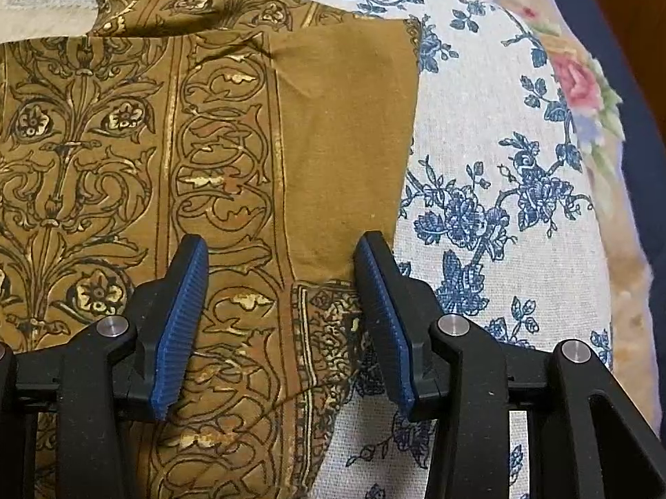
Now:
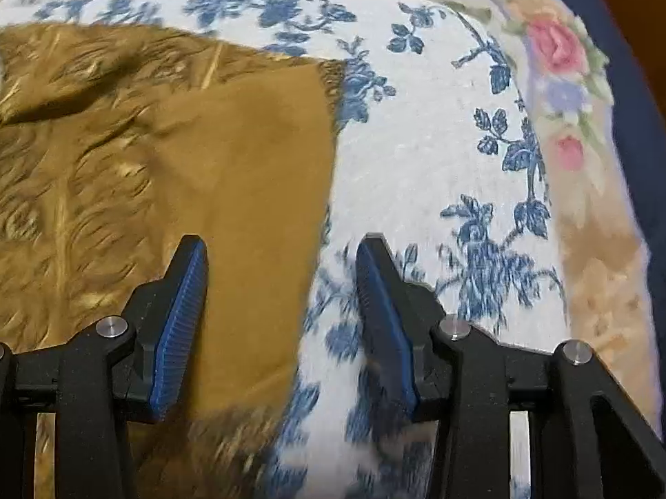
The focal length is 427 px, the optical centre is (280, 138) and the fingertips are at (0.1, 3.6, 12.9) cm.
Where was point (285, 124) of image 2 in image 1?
[380, 58]
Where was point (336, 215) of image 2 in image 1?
[418, 134]
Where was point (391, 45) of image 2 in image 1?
[452, 23]
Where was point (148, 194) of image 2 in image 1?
[259, 99]
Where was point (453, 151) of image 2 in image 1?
[506, 103]
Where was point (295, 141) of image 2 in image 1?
[388, 72]
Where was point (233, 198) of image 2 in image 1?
[335, 108]
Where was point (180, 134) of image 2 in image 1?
[288, 56]
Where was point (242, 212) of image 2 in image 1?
[343, 120]
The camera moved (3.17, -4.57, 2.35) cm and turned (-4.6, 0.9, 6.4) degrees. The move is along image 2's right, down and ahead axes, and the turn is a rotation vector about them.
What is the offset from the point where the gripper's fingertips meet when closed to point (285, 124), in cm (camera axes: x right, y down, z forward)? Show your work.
Match in image 1: (380, 58)
Lens distortion: small
Corrected for the turn = (380, 58) rotated by (4.6, -0.9, -6.4) degrees = (363, 12)
Parallax in y = 12 - 124 = -112 px
Pixels from centre = 12 - 138 = -126 px
Depth = (focal length * move down - pixels from centre * move ahead) / parallax = (427 * (-4.57) - (-126) * 2.35) / (-112) = (-1951.39 - (-296.1)) / (-112) = -1655.29 / (-112) = 14.8 cm
Right of the camera = (x - centre x) * depth / focal length = (285 - 280) * 14.8 / 427 = 0.2 cm
Down from the camera = (y - centre y) * depth / focal length = (124 - 138) * 14.8 / 427 = -0.5 cm
Offset = (right, down, depth) - fingertips = (0.2, -0.5, 14.8) - (0.1, 3.6, 12.9) = (0.1, -4.1, 1.9) cm
Would closing now pinch that exact spot? no
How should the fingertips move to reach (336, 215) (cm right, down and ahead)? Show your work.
Match in image 1: (418, 134)
Lens distortion: small
Corrected for the turn = (418, 134) rotated by (4.6, -0.9, -6.4) degrees = (408, 85)
Parallax in y = 85 - 215 = -130 px
Pixels from centre = 85 - 138 = -53 px
Depth = (focal length * move down - pixels from centre * move ahead) / parallax = (427 * (-4.57) - (-53) * 2.35) / (-130) = (-1951.39 - (-124.55)) / (-130) = -1826.84 / (-130) = 14.1 cm
Right of the camera = (x - centre x) * depth / focal length = (336 - 280) * 14.1 / 427 = 1.8 cm
Down from the camera = (y - centre y) * depth / focal length = (215 - 138) * 14.1 / 427 = 2.5 cm
Offset = (right, down, depth) - fingertips = (1.8, 2.5, 14.1) - (0.1, 3.6, 12.9) = (1.7, -1.1, 1.2) cm
Would closing now pinch that exact spot? maybe
